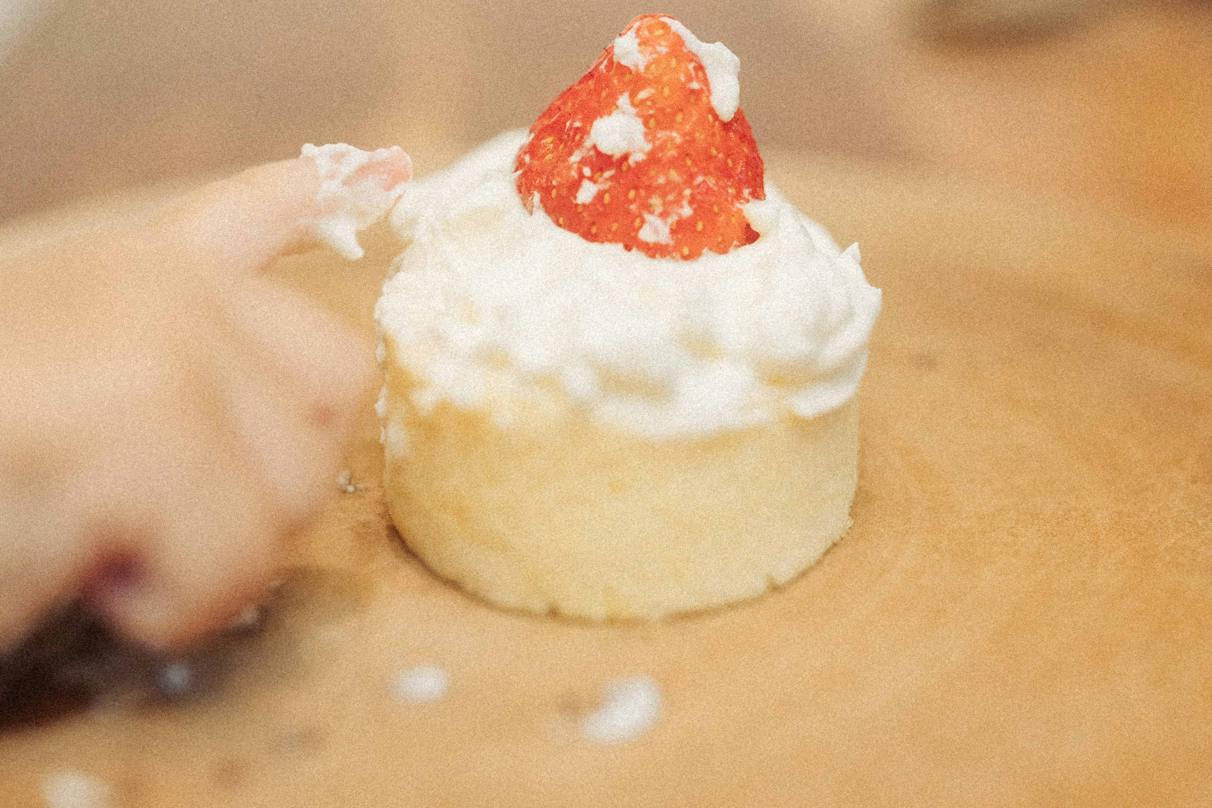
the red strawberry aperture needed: 3.1 cm
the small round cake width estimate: 6.2 cm
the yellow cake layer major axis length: 5.9 cm
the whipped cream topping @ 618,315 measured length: 6.2 cm
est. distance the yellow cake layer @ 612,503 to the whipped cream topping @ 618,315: 2.4 cm
